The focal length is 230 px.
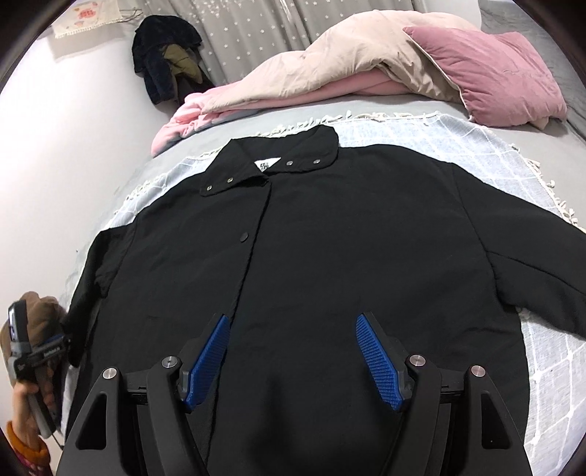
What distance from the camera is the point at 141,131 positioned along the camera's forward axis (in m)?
1.404

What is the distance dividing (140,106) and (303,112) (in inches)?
71.85

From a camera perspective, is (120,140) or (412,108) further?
(120,140)

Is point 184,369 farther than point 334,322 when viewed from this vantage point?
No

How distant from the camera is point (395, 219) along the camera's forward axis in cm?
21.3

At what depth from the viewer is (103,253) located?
0.359 meters

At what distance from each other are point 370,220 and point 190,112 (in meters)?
0.936

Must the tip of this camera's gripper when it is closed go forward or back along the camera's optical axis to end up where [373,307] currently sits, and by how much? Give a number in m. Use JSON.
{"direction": "forward", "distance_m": 0.039}

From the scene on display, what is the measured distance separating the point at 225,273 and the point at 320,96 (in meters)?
0.620

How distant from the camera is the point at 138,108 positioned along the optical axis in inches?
51.16

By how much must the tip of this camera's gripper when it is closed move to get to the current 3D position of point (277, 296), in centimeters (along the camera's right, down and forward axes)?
(-1.7, 0.0, 7.1)

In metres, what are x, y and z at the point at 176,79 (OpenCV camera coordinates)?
(-1.055, -1.568, 1.335)

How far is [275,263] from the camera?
8.77 inches

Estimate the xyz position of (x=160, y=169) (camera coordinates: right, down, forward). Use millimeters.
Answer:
(-451, -288, 619)

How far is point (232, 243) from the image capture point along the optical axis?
0.261 m

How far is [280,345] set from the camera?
0.563 ft

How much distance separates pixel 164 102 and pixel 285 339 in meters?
2.430

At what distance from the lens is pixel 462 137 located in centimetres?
31.4

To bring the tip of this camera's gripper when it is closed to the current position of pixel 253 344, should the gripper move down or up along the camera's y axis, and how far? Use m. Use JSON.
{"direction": "down", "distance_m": 0.038}

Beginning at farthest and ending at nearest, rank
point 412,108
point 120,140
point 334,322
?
point 120,140, point 412,108, point 334,322

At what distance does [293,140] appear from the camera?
0.402 m

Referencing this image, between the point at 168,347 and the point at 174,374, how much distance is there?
0.543 ft

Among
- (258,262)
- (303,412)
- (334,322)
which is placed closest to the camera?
(303,412)

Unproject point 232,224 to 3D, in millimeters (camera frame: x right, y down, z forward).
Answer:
(-82, -41, 286)

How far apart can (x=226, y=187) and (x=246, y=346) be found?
274 millimetres

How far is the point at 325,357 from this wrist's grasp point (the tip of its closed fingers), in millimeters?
55

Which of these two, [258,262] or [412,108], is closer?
[258,262]
